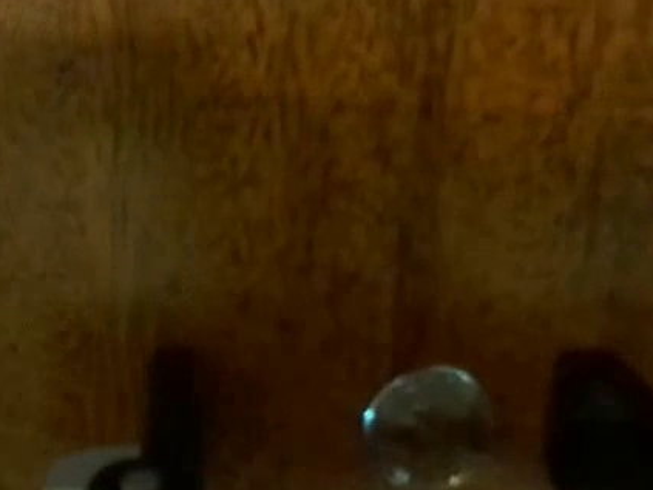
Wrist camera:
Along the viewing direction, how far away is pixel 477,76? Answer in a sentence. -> In this image, the depth of pixel 477,76 is roughly 6.5 inches.
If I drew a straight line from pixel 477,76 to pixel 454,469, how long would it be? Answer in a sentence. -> Taking depth into account, pixel 477,76 and pixel 454,469 are 2.3 inches apart.
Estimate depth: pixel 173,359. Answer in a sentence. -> Seen from the camera, pixel 173,359 lies at a depth of 6.2 inches.
